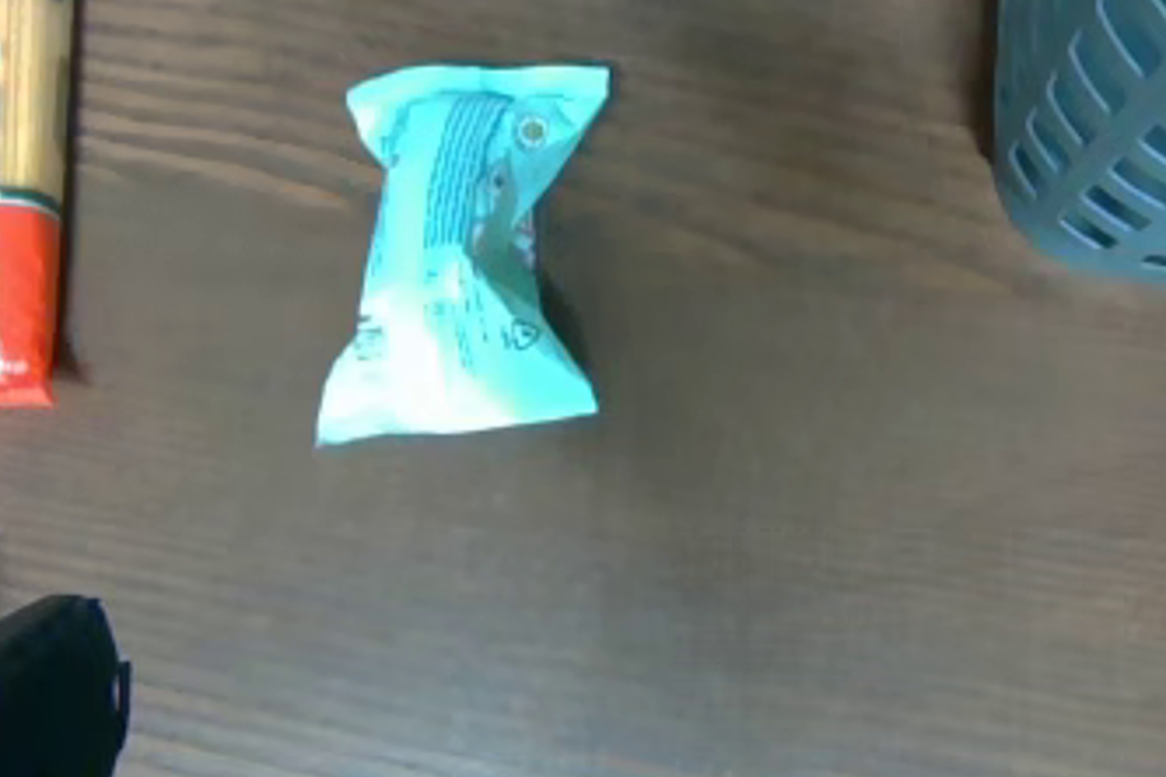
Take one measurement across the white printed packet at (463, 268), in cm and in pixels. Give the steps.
Physical size ≈ 11.4 cm
Opposite edges: (456, 431), (472, 67)
Size in pixels = sqrt((472 - 456)^2 + (431 - 67)^2) = 364 px
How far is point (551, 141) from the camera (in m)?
0.351
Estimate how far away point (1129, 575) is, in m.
0.359
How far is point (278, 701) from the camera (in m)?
0.329
